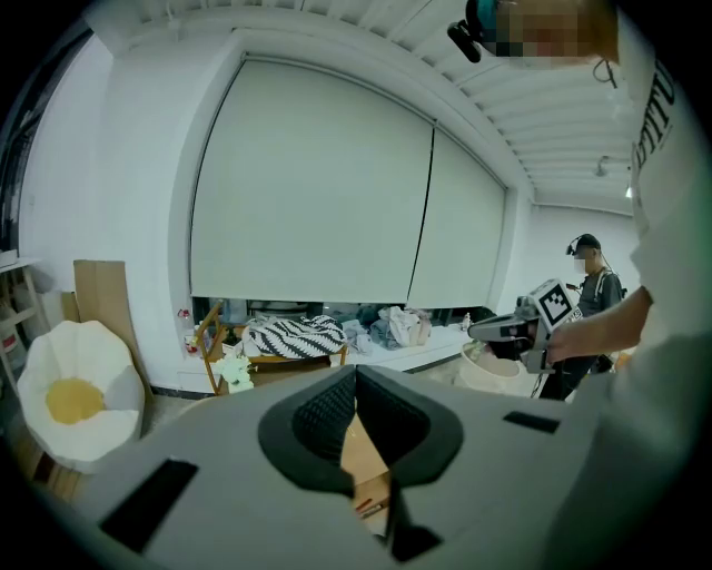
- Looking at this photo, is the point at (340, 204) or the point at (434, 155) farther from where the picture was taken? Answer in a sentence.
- Of the pair the point at (340, 204) and the point at (434, 155), the one farther out is the point at (434, 155).
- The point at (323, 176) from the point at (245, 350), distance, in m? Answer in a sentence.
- distance from the point at (323, 176) to the point at (245, 350) is roughly 1.13 m
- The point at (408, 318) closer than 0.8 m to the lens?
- no
